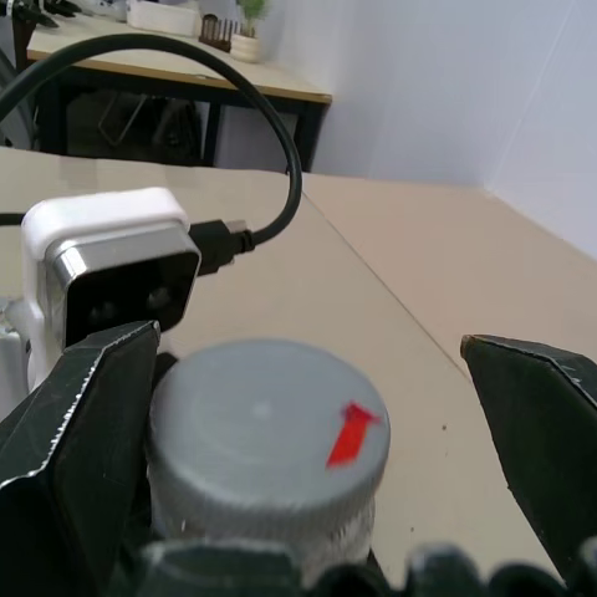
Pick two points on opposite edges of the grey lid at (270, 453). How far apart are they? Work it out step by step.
Actual size ≈ 4.2 cm
Opposite edges: (149, 429), (382, 476)
Size in the image = √((382 - 149)² + (476 - 429)²) = 238 px
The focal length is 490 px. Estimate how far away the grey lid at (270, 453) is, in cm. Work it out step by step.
Depth = focal length · actual size / size in the image = 490 · 4.2 / 238 = 8.6 cm
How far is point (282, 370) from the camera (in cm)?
9.2
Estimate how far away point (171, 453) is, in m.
0.085
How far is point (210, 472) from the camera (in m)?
0.081
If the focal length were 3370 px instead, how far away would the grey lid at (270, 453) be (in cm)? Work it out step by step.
Depth = focal length · actual size / size in the image = 3370 · 4.2 / 238 = 59.5 cm
